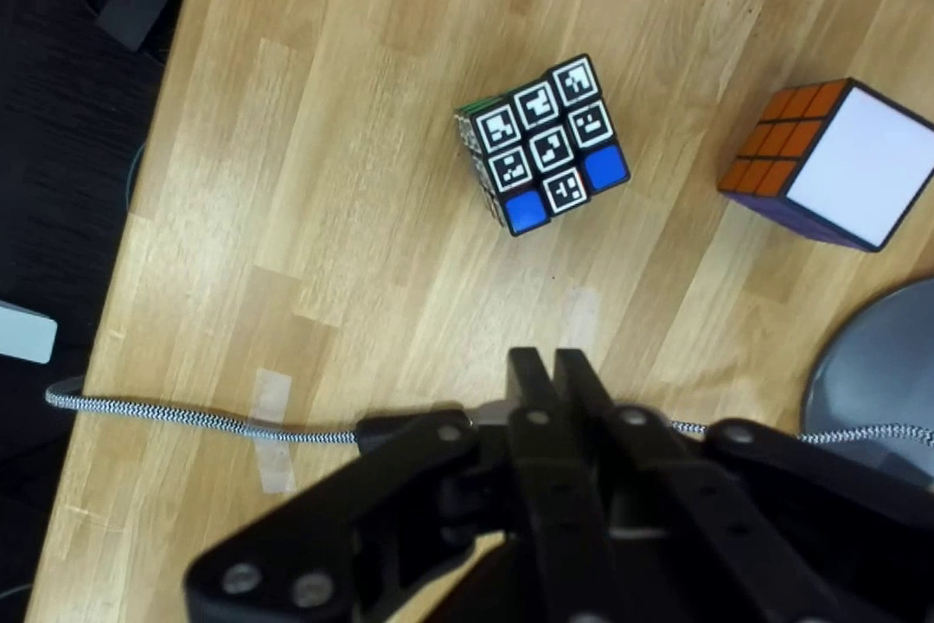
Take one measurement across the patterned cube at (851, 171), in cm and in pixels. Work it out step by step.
Real size: about 7.6 cm
Edges: (760, 119), (910, 206)
Size in the image = sqrt((910 - 760)^2 + (206 - 119)^2) = 173 px
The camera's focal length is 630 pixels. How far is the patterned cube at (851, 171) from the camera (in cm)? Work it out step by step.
Distance from the camera = focal length * real size / size in the image = 630 * 7.6 / 173 = 27.7 cm
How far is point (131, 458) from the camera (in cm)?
34.8
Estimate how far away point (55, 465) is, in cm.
107.6
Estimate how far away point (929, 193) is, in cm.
32.9
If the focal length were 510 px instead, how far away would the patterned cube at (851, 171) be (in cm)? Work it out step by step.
Distance from the camera = focal length * real size / size in the image = 510 * 7.6 / 173 = 22.4 cm
